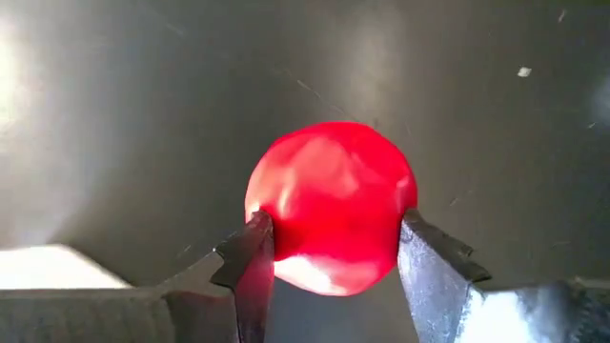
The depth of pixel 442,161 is 19 cm.
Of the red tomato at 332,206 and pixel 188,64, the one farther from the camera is pixel 188,64.
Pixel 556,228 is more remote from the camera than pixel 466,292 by 13 cm.
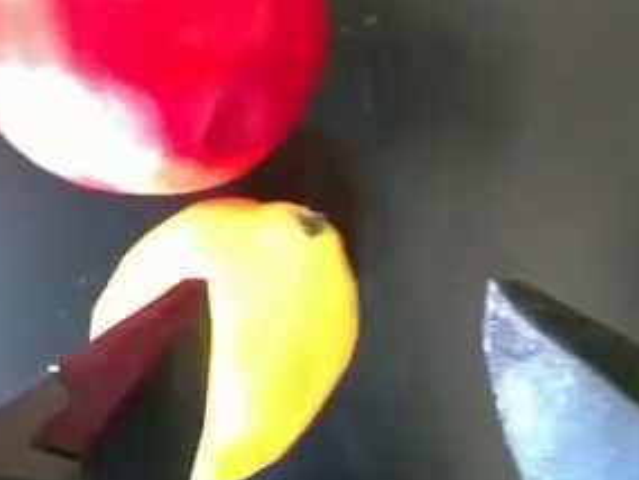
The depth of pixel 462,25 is 16 cm.
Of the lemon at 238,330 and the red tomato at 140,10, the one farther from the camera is the lemon.
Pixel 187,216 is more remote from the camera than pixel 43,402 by 8 cm.
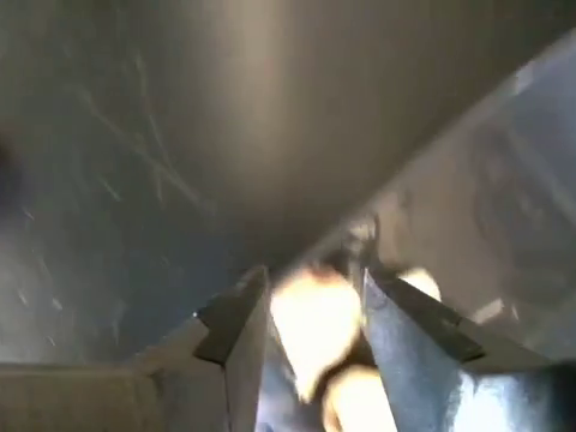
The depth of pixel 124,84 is 20 cm.
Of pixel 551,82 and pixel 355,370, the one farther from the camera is pixel 551,82.
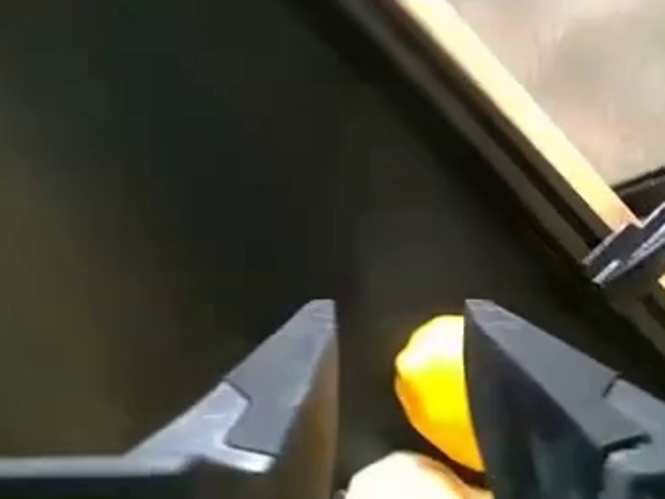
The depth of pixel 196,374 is 23 cm.
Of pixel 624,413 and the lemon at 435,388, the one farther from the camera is the lemon at 435,388.
